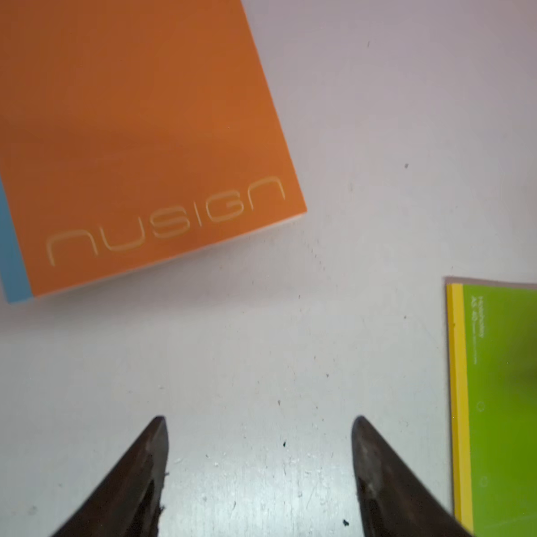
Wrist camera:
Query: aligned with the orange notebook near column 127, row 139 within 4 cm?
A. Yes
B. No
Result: B
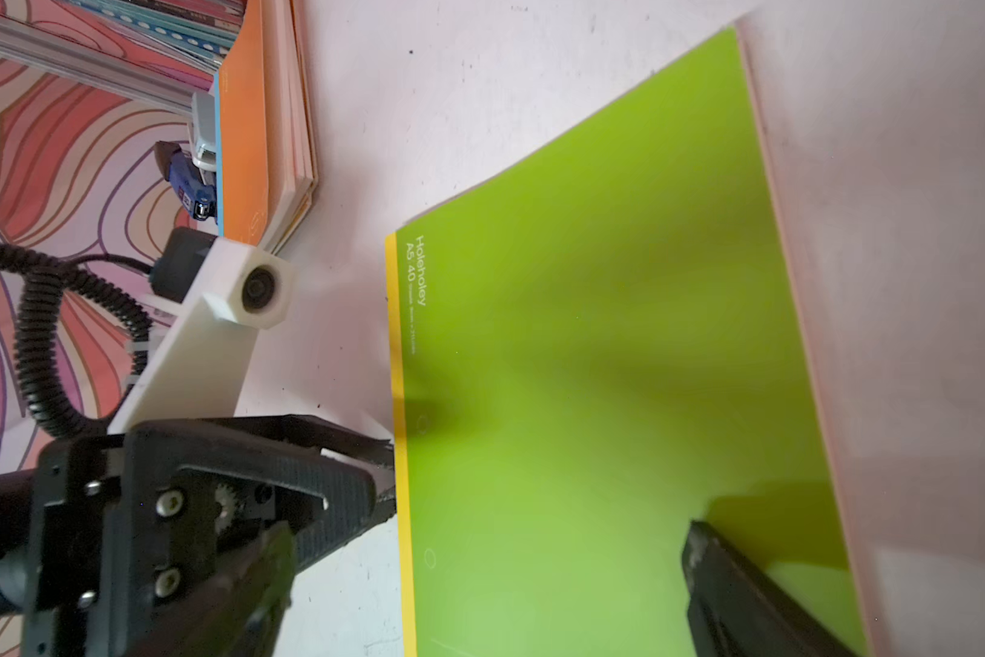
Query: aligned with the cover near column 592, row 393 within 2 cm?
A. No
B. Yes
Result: A
